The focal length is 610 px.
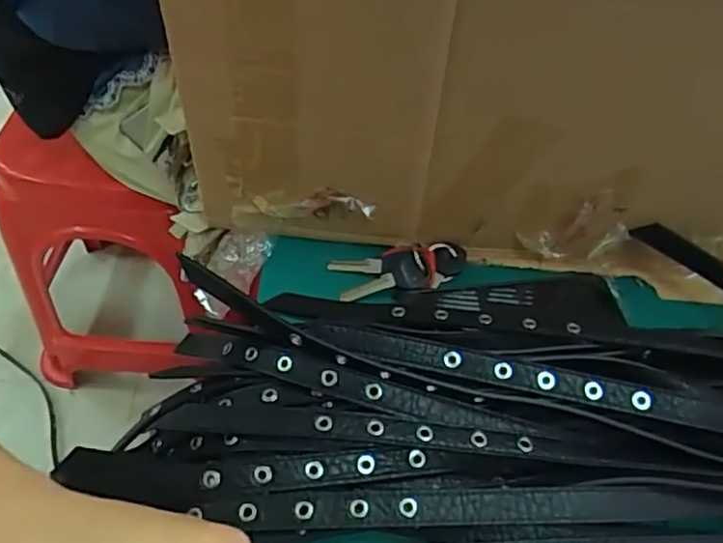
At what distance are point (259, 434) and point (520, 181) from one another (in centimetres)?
23.7

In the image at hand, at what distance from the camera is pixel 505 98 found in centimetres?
36.9

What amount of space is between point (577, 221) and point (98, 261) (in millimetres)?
1128

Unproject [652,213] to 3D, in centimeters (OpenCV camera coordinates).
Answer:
(21.3, -4.3, 43.9)

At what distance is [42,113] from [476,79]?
1.958 ft

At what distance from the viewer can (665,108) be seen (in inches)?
14.37

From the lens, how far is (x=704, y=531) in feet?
1.15

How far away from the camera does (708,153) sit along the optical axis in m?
0.39

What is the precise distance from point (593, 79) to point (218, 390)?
11.88 inches

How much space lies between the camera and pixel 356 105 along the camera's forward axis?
0.44 m

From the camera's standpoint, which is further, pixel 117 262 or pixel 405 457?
pixel 117 262

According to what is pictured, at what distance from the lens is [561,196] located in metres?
0.42

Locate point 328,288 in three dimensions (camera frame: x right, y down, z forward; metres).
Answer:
(-0.024, 0.013, 0.461)

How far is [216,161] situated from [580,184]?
0.25 metres

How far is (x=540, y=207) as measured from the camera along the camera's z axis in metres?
0.44

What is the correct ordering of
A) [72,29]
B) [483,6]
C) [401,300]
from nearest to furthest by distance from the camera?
[483,6] < [401,300] < [72,29]

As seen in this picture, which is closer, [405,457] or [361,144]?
[405,457]

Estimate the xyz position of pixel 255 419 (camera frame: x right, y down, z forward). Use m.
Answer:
(-0.064, 0.090, 0.379)

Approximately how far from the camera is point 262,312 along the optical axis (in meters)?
0.39

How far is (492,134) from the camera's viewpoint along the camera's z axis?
38.9 cm

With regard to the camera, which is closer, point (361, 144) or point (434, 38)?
point (434, 38)

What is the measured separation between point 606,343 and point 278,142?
256mm

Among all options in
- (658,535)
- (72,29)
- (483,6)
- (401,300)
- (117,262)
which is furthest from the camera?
(117,262)
